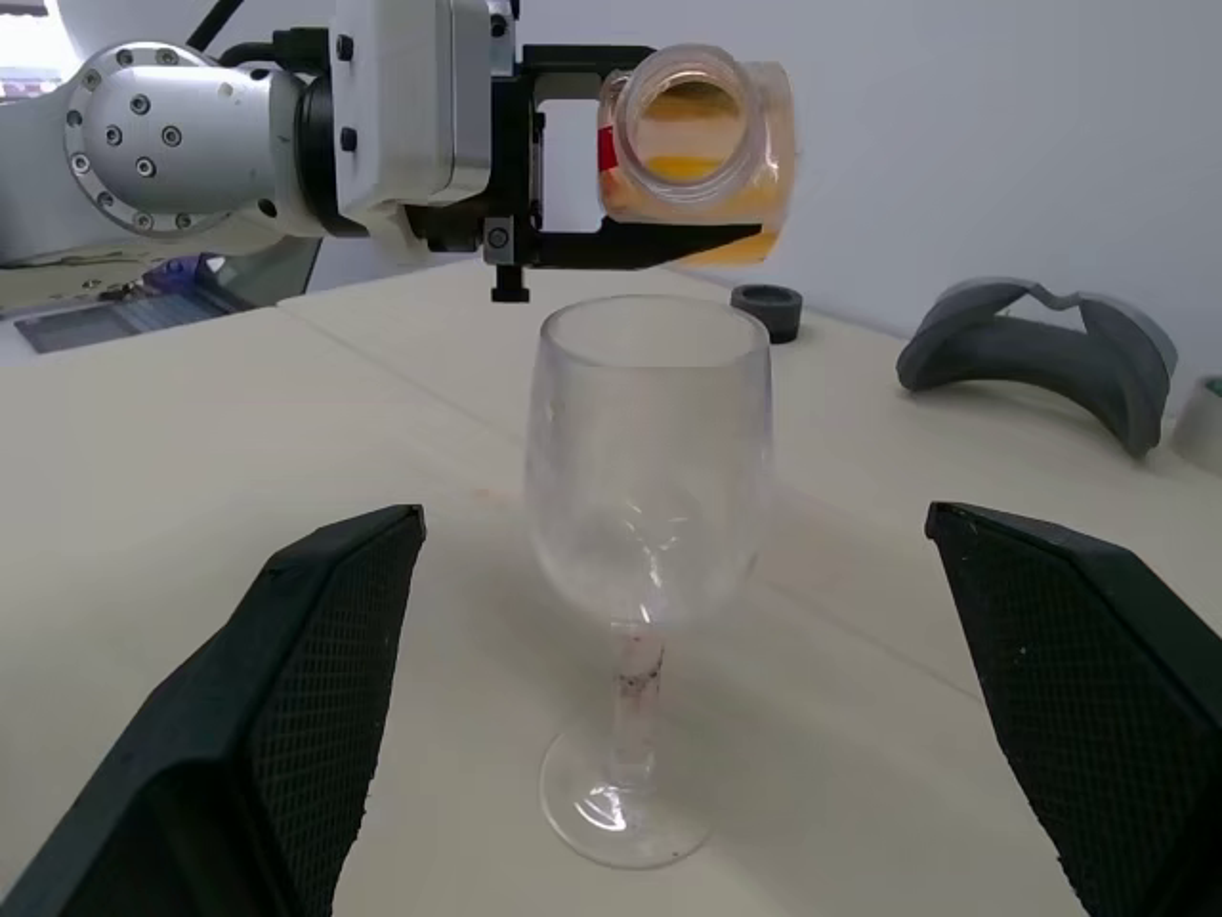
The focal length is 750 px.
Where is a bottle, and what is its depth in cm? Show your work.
Position in the image: (673, 163)
Opposite edges: (598, 153), (795, 153)
Span in pixels = 795 - 598 = 197 px
True span ≈ 5.3 cm
Depth = focal length × true span / span in pixels = 750 × 5.3 / 197 = 20.2 cm
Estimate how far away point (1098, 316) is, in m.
0.463
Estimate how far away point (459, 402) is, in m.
0.525
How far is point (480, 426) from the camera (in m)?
0.494
